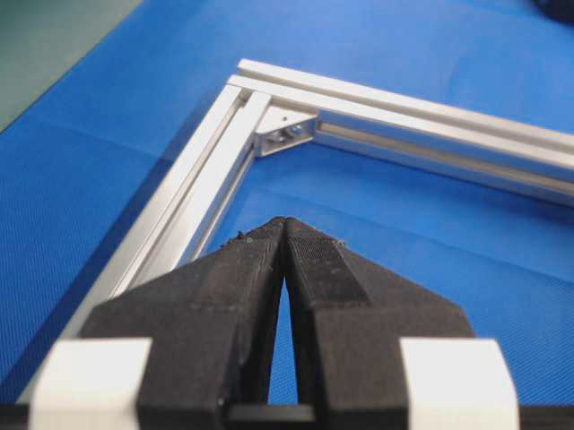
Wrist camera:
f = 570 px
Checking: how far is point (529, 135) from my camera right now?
31.8cm.
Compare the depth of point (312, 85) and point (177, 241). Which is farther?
Point (312, 85).
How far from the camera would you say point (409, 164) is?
33.8cm.
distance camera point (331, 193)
32.3cm.
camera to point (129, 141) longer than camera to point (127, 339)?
Yes.
